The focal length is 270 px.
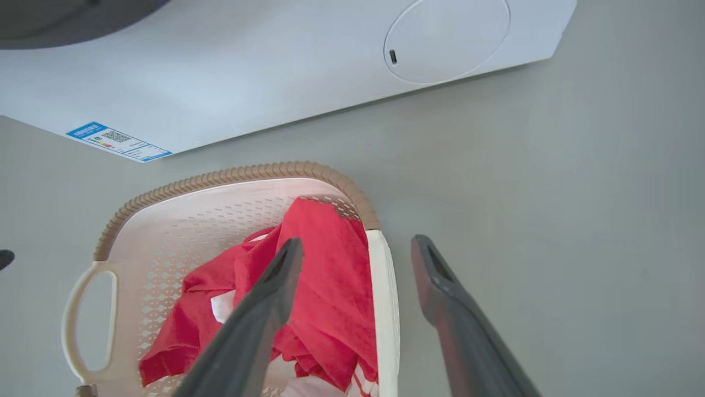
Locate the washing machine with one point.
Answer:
(275,82)

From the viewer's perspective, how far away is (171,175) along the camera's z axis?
46.0 centimetres

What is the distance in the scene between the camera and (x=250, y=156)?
416mm
